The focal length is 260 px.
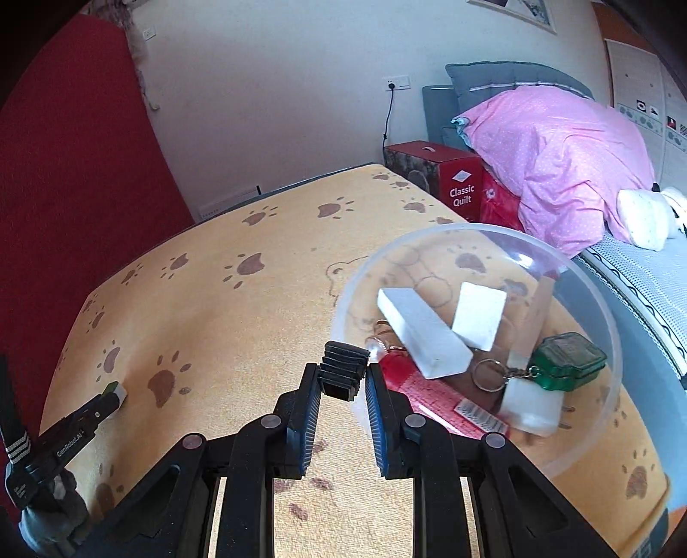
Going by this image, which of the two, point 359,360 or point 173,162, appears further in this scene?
point 173,162

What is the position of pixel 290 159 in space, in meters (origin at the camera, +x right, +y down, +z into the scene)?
(-0.314, -0.827, 1.338)

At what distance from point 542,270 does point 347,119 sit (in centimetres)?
146.8

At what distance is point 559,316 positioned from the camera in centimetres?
17.8

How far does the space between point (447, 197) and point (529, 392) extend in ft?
3.808

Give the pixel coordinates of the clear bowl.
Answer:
[472,240]

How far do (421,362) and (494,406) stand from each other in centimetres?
5.7

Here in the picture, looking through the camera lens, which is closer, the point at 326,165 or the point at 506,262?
the point at 506,262

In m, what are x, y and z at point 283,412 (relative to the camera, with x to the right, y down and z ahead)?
(-0.022, 0.038, 0.085)

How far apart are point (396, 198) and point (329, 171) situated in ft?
4.104

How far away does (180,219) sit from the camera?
1.183 m

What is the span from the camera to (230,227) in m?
0.411

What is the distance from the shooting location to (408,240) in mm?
231

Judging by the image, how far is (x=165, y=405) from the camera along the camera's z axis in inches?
7.57

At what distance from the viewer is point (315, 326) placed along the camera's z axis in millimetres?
226

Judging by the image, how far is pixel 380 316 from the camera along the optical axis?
0.219 meters

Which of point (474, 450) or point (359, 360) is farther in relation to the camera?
point (359, 360)

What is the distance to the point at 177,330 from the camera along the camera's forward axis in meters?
0.259
